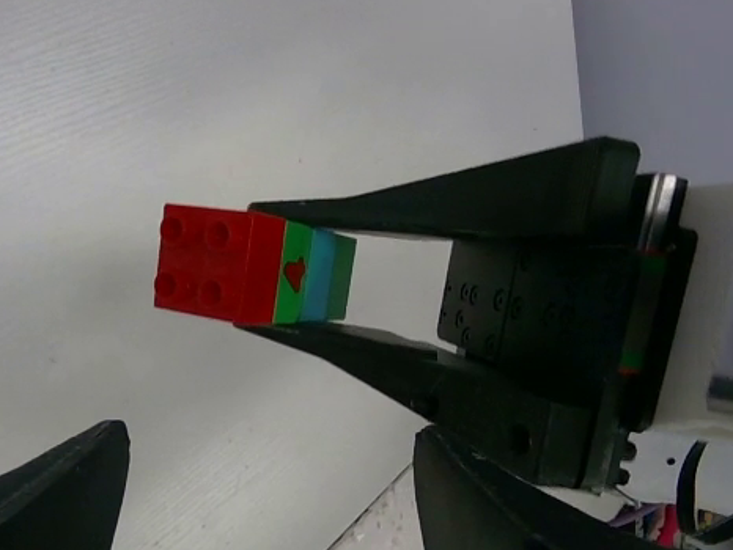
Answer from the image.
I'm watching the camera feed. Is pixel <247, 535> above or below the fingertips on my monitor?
Below
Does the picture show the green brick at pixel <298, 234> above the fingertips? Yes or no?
Yes
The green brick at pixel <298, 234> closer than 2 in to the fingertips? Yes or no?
No
